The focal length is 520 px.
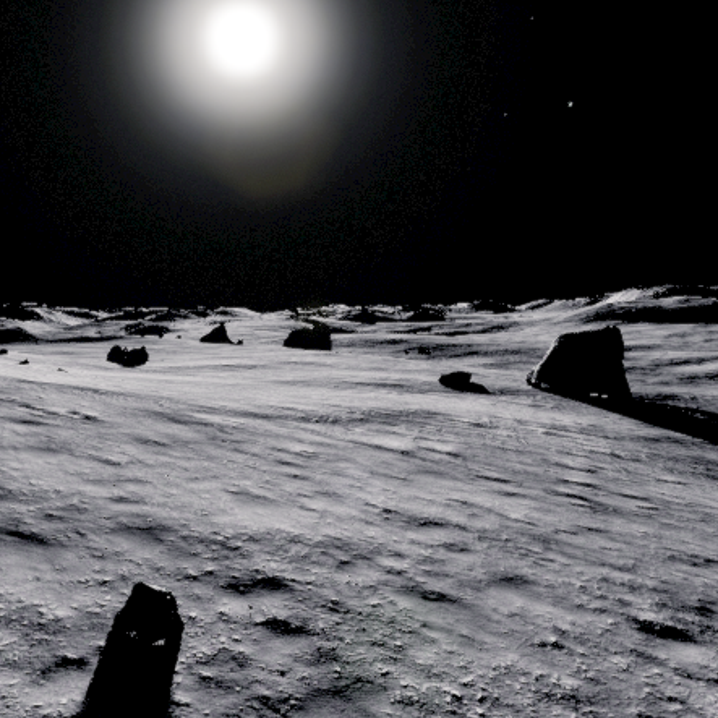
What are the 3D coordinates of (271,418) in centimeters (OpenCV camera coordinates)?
(-325, 230, 1880)

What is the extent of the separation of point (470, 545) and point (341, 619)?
3815mm

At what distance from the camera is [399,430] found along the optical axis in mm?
19980

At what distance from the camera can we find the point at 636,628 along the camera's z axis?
758 centimetres

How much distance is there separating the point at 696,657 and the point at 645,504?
7.89m

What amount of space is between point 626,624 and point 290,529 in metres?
5.34

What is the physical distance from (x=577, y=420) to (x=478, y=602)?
2679 centimetres

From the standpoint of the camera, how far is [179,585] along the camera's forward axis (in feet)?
21.4

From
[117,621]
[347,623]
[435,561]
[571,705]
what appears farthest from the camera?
[435,561]

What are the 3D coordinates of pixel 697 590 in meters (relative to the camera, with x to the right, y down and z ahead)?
(5.97, 4.15, 9.25)

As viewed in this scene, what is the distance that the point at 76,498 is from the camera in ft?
27.4

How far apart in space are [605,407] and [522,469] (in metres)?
26.5

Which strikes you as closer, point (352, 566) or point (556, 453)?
point (352, 566)

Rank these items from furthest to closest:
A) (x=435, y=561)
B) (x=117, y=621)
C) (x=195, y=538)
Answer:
1. (x=435, y=561)
2. (x=195, y=538)
3. (x=117, y=621)

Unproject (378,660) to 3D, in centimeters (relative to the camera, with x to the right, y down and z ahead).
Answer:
(22, 351, 580)

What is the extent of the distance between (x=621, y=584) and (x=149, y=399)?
52.1ft

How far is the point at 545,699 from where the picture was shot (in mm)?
5670

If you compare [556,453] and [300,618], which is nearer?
[300,618]

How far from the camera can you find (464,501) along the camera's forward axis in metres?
12.1

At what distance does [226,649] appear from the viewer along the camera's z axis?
5516mm

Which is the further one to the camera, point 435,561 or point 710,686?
point 435,561

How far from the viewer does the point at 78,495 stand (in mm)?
8506

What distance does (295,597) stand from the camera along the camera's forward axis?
677 cm
